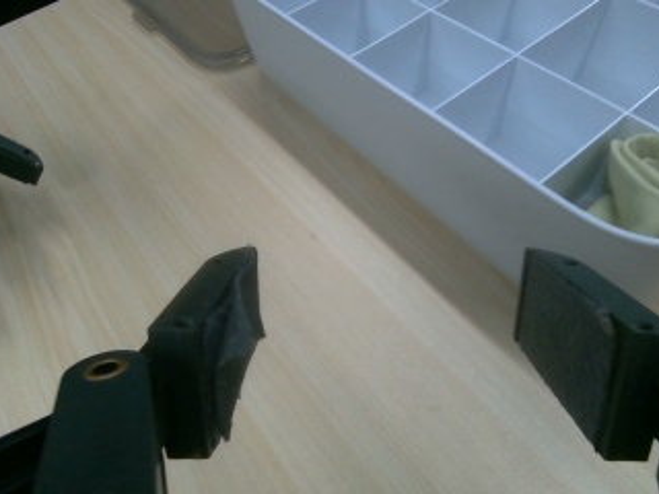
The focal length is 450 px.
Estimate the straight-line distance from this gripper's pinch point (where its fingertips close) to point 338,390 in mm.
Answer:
107

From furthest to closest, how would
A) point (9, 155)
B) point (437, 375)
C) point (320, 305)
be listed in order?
1. point (9, 155)
2. point (320, 305)
3. point (437, 375)

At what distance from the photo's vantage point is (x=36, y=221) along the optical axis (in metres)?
0.284

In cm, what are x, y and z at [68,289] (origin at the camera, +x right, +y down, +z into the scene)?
(-14.4, 2.3, 25.3)

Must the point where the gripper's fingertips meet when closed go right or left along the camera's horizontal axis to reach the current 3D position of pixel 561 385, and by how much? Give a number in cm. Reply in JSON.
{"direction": "right", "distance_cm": 3.0}

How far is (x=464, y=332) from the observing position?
0.206 metres

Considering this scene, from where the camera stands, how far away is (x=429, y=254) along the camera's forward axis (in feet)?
0.757

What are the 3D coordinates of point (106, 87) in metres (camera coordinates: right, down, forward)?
(-0.171, -0.123, 0.349)

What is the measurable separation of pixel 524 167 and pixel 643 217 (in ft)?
0.305

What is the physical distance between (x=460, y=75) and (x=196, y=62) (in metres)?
0.204

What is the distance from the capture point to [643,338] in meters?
0.064

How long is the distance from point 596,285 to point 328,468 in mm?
144

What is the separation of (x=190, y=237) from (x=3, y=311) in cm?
10.8

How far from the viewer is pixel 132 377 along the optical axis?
0.209 ft

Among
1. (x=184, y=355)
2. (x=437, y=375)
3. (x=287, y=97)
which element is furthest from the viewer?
(x=287, y=97)

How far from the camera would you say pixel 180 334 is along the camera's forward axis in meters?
0.067

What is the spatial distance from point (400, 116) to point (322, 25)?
0.134 metres

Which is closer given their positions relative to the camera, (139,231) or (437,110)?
(437,110)

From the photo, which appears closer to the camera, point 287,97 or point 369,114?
point 369,114

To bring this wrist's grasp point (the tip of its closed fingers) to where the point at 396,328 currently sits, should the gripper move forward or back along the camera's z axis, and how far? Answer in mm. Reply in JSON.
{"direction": "forward", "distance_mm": 101}

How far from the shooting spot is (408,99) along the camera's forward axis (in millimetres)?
180

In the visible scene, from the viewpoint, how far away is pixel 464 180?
0.184 meters

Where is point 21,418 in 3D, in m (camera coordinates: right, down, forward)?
(-0.146, 0.082, 0.217)

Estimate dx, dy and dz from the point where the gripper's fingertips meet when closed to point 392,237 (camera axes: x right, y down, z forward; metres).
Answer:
(0.020, -0.011, 0.127)

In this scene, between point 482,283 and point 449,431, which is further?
point 482,283

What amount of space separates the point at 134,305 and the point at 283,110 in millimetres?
157

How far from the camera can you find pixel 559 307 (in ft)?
0.272
